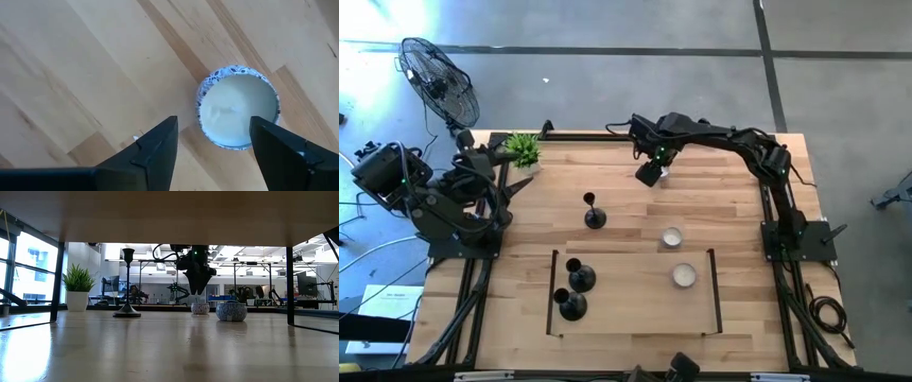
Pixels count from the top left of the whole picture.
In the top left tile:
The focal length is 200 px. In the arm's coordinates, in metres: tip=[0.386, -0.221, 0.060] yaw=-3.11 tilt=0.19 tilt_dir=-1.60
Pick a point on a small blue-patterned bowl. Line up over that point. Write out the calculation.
Small blue-patterned bowl: at (237, 105)
Where the gripper would land: (212, 105)
Offset right in the picture ≈ 0.019 m
Offset up in the picture ≈ -0.001 m
Picture right, in the arm's axes = (cos(yaw), sin(yaw)) = (cos(-3.11), sin(-3.11)) = (-1.000, -0.032)
Picture up, in the arm's axes = (-sin(yaw), cos(yaw)) = (0.032, -1.000)
Move = offset right × picture right + offset up × picture up = 0.019 × (-1.000, -0.032) + (-0.001) × (0.032, -1.000) = (-0.019, 0.000) m
New position = tip + move = (0.386, -0.221) + (-0.019, 0.000) = (0.367, -0.221) m
Distance to move = √((-0.019)² + 0.000²) = 0.019 m
Lined up already (within 0.02 m)? 0.019 < 0.02, so yes
